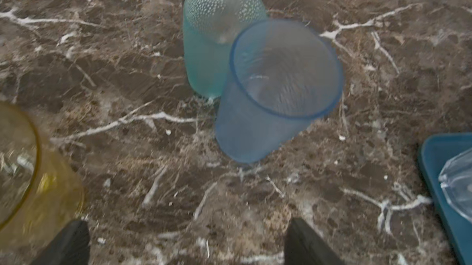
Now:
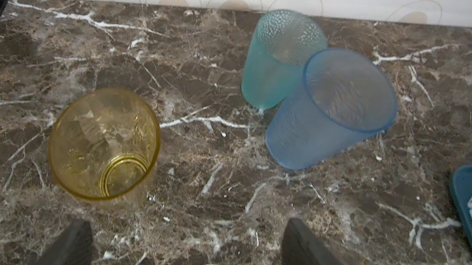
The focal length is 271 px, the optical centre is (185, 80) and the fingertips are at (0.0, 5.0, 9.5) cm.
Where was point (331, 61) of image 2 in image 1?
[268, 36]
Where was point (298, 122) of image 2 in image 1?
[234, 112]
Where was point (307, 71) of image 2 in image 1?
[239, 51]
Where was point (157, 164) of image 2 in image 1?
[88, 178]
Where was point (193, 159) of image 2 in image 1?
[133, 166]
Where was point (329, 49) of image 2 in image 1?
[263, 23]
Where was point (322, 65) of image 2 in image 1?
[260, 42]
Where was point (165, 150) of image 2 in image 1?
[100, 159]
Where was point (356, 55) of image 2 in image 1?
[298, 26]
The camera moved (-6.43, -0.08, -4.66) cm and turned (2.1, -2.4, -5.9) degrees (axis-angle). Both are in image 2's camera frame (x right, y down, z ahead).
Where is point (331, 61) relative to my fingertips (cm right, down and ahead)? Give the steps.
Match in image 1: (268, 36)
Lens distortion: small
Without the rotation = (268, 36) rotated by (-2.1, 2.4, 5.9) degrees = (284, 55)
Disparity in x = 284 - 331 = -47 px
Pixels from centre = 284 - 185 = 99 px
Depth = (focal length * move right - pixels from centre * move ahead) / disparity = (271 * (-6.43) - 99 * (-4.66)) / (-47) = (-1742.53 - (-461.34)) / (-47) = -1281.19 / (-47) = 27.3 cm
Right of the camera = (x - centre x) * depth / focal length = (331 - 185) * 27.3 / 271 = 14.7 cm
Down from the camera = (y - centre y) * depth / focal length = (61 - 80) * 27.3 / 271 = -1.9 cm
Offset = (right, down, depth) - fingertips = (14.7, -1.9, 27.3) - (0.0, 5.0, 9.5) = (14.7, -6.9, 17.8) cm
Is that point where the fingertips would close? no
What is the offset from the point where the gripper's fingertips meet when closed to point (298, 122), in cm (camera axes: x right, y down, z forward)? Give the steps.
Match in image 1: (234, 112)
Lens distortion: small
Without the rotation = (234, 112) rotated by (-2.1, 2.4, 5.9) degrees = (242, 128)
Disparity in x = 242 - 298 = -56 px
Pixels from centre = 242 - 185 = 57 px
Depth = (focal length * move right - pixels from centre * move ahead) / disparity = (271 * (-6.43) - 57 * (-4.66)) / (-56) = (-1742.53 - (-265.62)) / (-56) = -1476.91 / (-56) = 26.4 cm
Right of the camera ≈ 11.1 cm
Down from the camera ≈ 3.8 cm
Offset = (right, down, depth) - fingertips = (11.1, 3.8, 26.4) - (0.0, 5.0, 9.5) = (11.1, -1.2, 16.9) cm
Is that point where the fingertips would close? no
